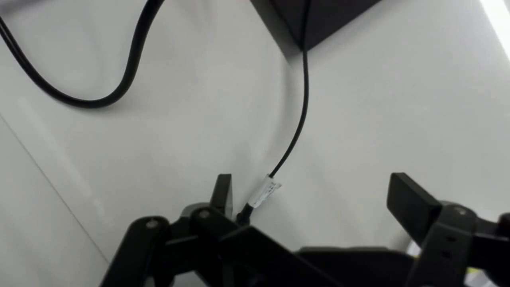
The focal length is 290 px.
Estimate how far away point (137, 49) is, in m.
0.219
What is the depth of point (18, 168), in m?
0.312
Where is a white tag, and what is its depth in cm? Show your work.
Location: (269, 186)
Edge pixels: (253, 207), (274, 180)
Span in pixels = √((274 − 253)² + (207 − 180)²) = 34 px
Real span ≈ 3.5 cm
Distance = focal length × real span / span in pixels = 290 × 3.5 / 34 = 29.9 cm
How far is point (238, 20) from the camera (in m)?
0.263
